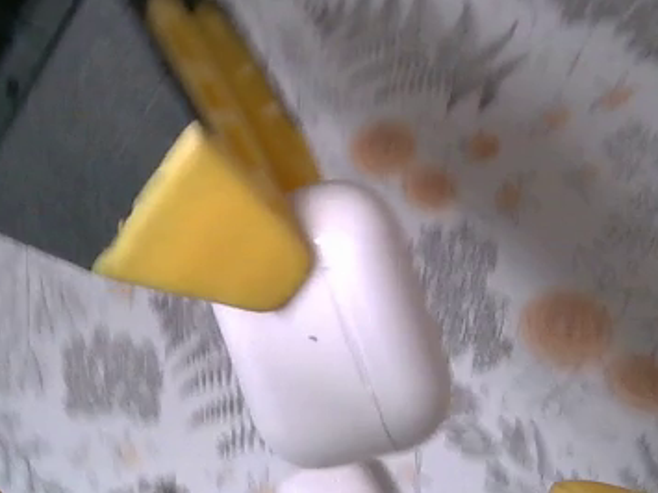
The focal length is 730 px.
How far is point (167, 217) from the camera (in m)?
0.13
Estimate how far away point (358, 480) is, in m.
0.32
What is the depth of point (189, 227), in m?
0.13
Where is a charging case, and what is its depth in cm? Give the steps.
Position in the image: (341, 369)
Edge pixels: (231, 361), (422, 295)
Size in the image = sqrt((422 - 231)**2 + (361 - 295)**2) = 202 px
Real size ~ 4.2 cm
Depth = focal length * real size / size in the image = 730 * 4.2 / 202 = 15.2 cm
